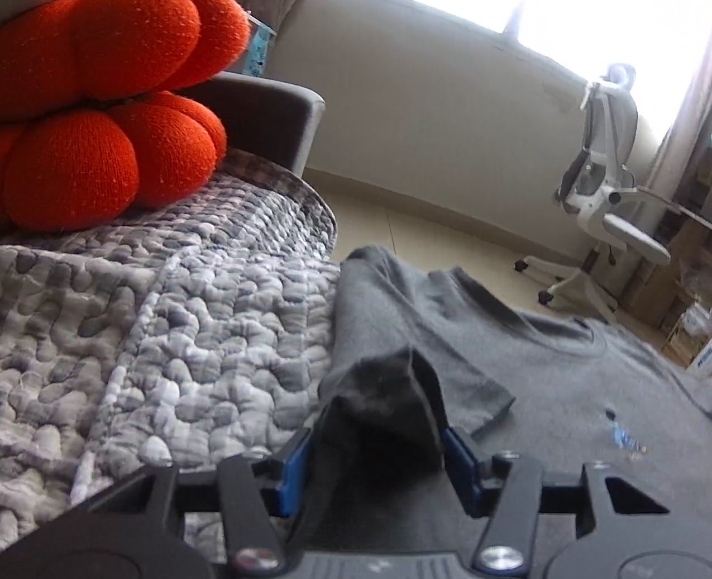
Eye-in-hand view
Question: Of the two, the grey T-shirt at pixel (x=580, y=393) and the office chair at pixel (x=608, y=170), which one is farther back?
Answer: the office chair

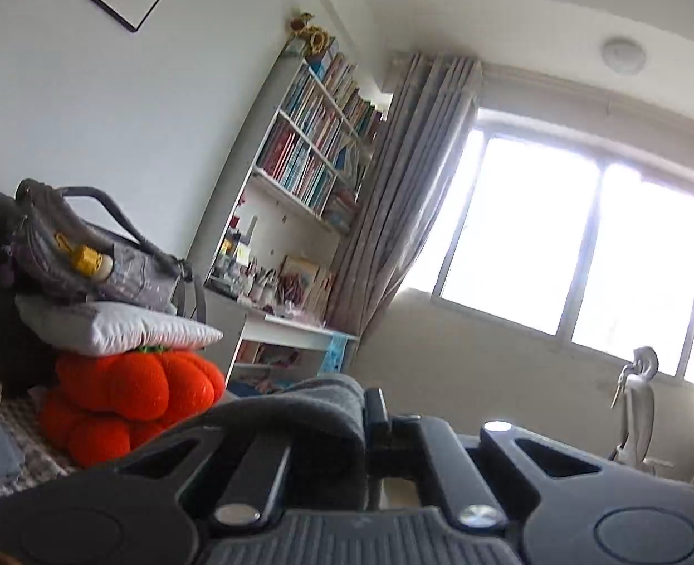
Question: Of the two, the bookshelf at pixel (x=311, y=138) and the garment at pixel (x=299, y=417), which one is farther back?
Answer: the bookshelf

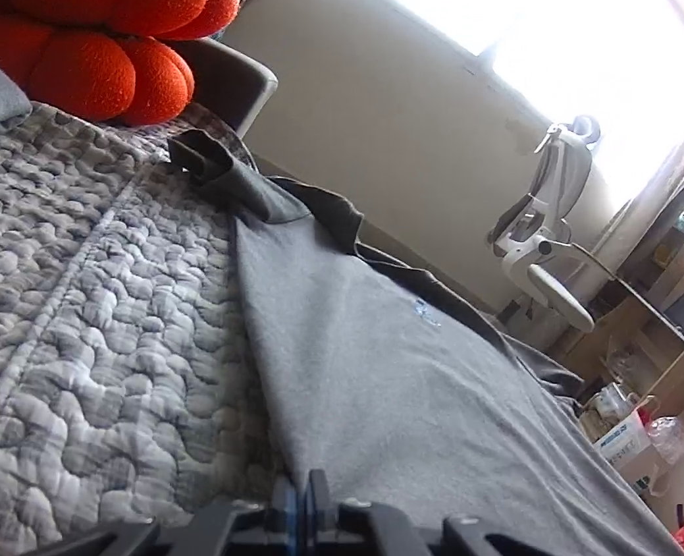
Question: Of the two, the grey T-shirt at pixel (x=403, y=365) and the sleeve at pixel (x=206, y=164), which one is farther back?
Answer: the sleeve

